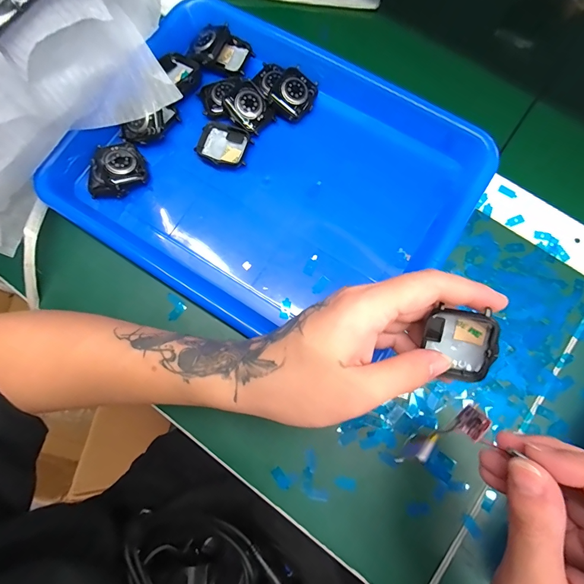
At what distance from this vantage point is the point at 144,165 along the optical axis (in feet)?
1.01

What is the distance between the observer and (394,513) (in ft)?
0.85

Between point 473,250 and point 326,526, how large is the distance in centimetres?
25.4

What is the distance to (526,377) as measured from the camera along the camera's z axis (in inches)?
10.79

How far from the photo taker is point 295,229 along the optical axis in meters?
0.30

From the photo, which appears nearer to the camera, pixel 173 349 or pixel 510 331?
pixel 173 349

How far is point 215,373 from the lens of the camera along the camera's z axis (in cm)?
18.9

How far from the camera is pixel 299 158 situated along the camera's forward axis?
12.31 inches

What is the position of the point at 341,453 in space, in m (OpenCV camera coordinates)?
(0.039, 0.127, 0.267)

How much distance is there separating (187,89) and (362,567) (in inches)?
16.74

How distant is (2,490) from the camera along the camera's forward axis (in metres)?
0.25

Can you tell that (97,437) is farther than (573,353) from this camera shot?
Yes

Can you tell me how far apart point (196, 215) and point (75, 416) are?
91.7cm

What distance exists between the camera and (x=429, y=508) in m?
0.26

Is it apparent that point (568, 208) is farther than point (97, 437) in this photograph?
Yes

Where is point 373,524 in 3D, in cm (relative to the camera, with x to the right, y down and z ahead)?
(6.2, 17.7, 25.8)

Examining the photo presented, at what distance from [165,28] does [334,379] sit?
0.36 metres

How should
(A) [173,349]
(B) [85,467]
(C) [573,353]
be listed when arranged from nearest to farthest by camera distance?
(A) [173,349] < (C) [573,353] < (B) [85,467]

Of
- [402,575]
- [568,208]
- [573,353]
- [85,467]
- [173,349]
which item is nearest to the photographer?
[173,349]

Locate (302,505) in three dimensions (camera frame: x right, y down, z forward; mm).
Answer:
(8, 164, 261)

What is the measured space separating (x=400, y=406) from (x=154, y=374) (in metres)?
0.19

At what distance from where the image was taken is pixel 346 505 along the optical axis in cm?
26.1

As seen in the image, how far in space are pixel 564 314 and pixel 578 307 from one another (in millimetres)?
14
